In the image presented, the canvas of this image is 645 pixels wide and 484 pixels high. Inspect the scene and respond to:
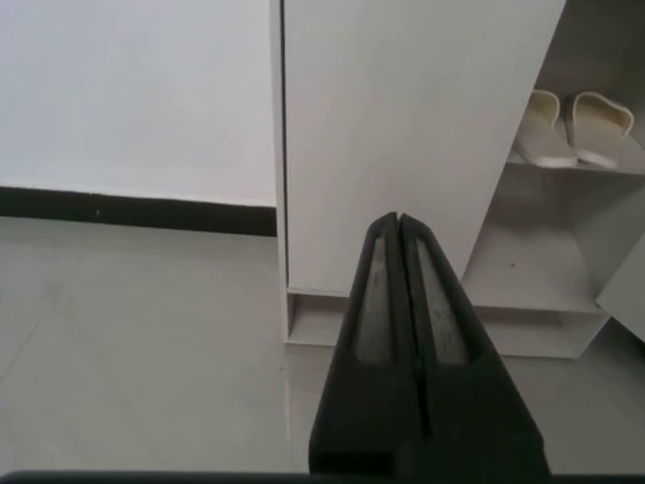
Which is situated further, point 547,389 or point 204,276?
point 204,276

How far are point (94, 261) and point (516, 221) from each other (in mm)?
794

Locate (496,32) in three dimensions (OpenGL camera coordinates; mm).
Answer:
(157, 189, -388)

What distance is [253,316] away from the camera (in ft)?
2.621

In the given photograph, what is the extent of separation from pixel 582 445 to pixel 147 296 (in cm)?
76.8

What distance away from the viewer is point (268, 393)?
0.694m

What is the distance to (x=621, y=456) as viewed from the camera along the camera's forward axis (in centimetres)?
63.8

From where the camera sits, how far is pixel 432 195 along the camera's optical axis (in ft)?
1.688

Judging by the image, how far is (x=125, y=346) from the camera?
74.6 centimetres

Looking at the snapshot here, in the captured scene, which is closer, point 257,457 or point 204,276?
point 257,457

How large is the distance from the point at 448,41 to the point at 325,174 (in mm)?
185

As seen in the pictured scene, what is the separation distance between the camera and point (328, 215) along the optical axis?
53.9cm

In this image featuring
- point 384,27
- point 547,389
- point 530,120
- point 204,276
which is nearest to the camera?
point 384,27

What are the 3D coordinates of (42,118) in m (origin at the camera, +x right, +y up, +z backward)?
(-0.476, 0.210, -0.802)

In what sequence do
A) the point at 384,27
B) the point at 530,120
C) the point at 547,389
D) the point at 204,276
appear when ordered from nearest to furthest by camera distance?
1. the point at 384,27
2. the point at 530,120
3. the point at 547,389
4. the point at 204,276

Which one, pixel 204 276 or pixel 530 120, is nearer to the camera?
pixel 530 120

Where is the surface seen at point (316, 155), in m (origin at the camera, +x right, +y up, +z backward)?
(-0.006, 0.093, -0.482)

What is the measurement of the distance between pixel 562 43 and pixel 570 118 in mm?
142

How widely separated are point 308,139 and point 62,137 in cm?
57.3

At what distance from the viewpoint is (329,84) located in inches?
16.80

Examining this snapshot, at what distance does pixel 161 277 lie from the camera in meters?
0.851

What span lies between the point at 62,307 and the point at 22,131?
316mm

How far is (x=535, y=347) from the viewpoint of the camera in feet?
2.463
